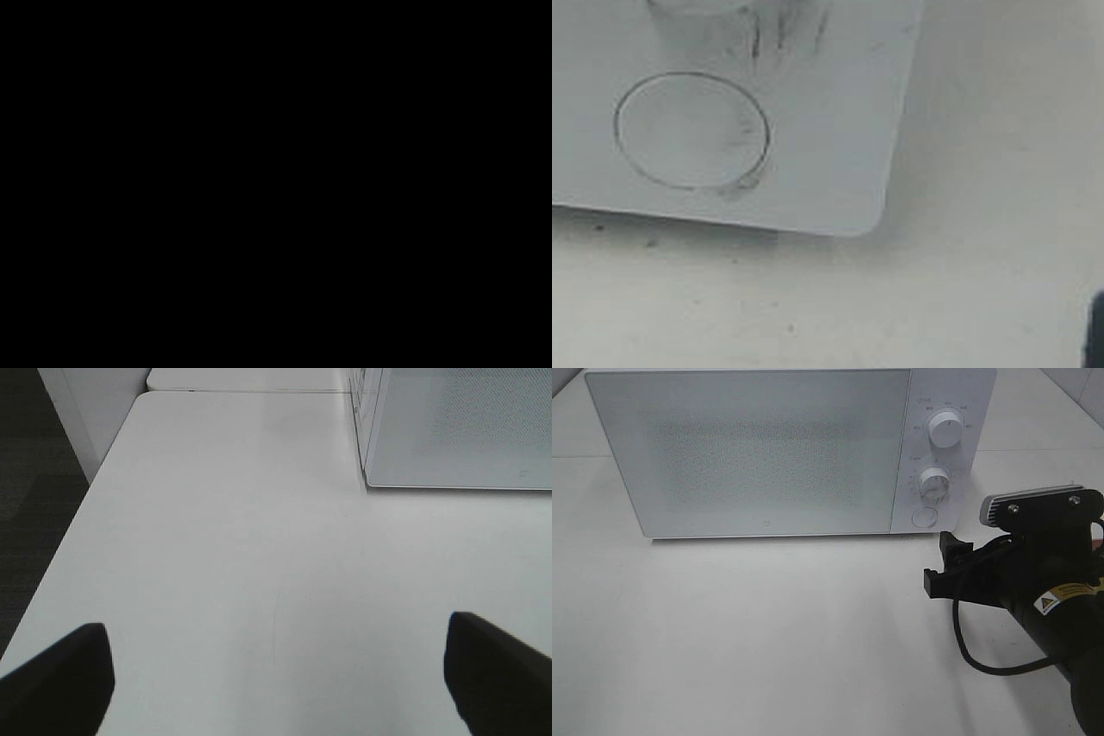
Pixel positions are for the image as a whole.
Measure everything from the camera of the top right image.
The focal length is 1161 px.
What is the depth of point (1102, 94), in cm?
36.9
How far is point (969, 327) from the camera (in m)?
0.289
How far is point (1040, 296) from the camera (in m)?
0.299
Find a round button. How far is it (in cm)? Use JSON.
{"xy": [692, 131], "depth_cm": 26.8}
